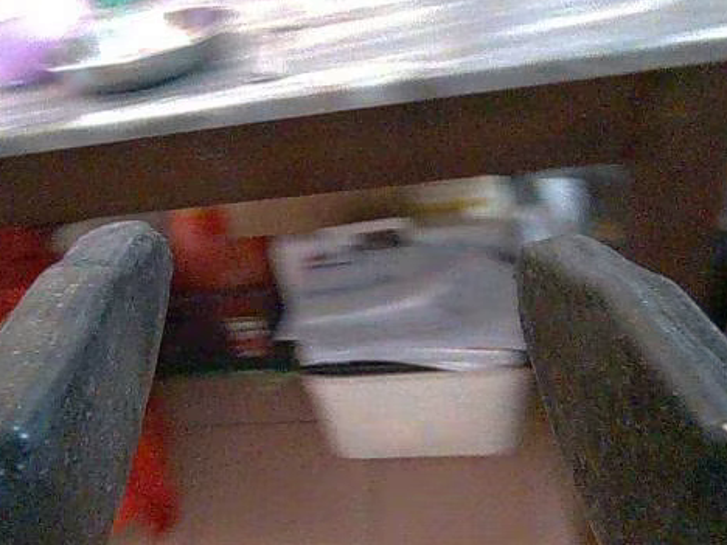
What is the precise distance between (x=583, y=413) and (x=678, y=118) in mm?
409

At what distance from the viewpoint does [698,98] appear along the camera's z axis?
419 millimetres

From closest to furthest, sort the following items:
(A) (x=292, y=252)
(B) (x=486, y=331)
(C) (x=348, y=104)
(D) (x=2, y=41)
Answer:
(C) (x=348, y=104), (D) (x=2, y=41), (B) (x=486, y=331), (A) (x=292, y=252)

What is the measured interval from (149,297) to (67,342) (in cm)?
2.4

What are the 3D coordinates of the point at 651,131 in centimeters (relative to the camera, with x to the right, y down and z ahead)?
(19.4, -9.6, 43.9)

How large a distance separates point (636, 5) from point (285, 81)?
25.4 cm

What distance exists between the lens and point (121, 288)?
7.6cm

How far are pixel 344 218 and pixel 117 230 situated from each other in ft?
3.076

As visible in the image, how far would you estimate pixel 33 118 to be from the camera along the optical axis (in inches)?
18.02

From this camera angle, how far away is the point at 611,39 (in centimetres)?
40.1

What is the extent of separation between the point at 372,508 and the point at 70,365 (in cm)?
97.9

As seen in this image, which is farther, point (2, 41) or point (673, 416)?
point (2, 41)

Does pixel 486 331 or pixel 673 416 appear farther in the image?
pixel 486 331

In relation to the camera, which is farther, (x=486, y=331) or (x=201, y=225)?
(x=201, y=225)

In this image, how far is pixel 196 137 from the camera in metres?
0.444

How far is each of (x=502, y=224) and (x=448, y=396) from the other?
286 mm

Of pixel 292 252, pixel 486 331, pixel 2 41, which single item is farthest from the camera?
pixel 292 252

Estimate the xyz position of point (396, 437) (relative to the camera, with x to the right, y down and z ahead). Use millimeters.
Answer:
(51, 261, 1028)

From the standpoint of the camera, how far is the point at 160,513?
0.968 m

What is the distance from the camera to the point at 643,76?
40.8cm

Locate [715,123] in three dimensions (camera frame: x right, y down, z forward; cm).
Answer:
(23.3, -10.0, 43.4)

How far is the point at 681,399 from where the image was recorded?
0.065 meters

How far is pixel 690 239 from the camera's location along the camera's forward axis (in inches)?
19.86
